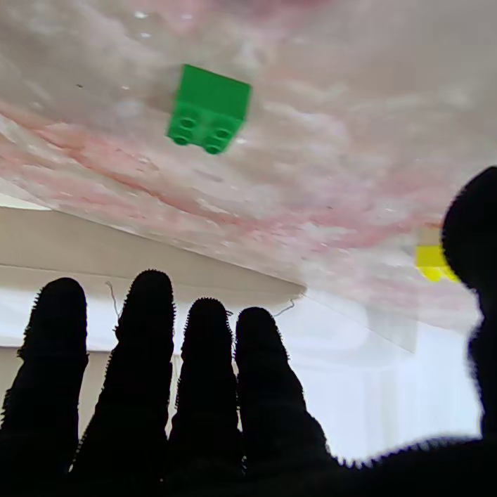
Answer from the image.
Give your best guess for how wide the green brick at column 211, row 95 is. 0.031 m.
